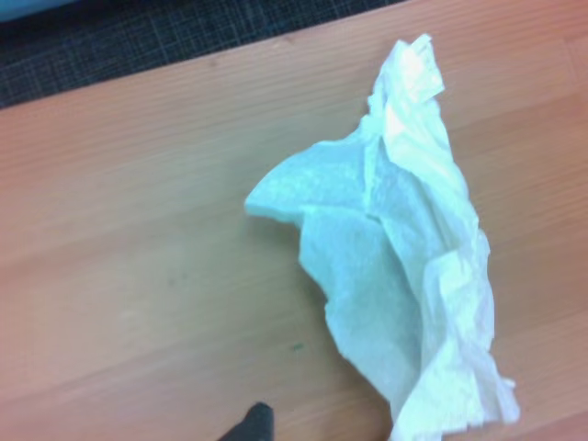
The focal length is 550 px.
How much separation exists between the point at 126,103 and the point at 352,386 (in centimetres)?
16.1

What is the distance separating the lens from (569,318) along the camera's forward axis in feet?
0.837

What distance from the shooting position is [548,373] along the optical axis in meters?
0.252

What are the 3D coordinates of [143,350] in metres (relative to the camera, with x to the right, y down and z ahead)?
(-0.068, 0.054, 0.237)

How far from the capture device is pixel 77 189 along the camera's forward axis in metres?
0.242

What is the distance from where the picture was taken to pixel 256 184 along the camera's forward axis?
24.9 cm

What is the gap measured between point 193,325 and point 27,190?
9.2 cm

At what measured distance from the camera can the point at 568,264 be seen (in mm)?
258

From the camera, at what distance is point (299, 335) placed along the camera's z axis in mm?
244

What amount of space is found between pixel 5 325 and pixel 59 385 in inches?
1.32

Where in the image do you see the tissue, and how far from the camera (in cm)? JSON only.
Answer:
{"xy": [404, 276], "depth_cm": 23.3}

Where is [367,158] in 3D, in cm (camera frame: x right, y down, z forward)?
(2.9, -2.8, 23.9)

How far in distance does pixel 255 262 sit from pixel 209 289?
0.023 metres

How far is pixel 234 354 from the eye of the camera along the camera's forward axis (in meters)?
0.240

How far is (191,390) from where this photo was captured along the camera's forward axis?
0.778 feet
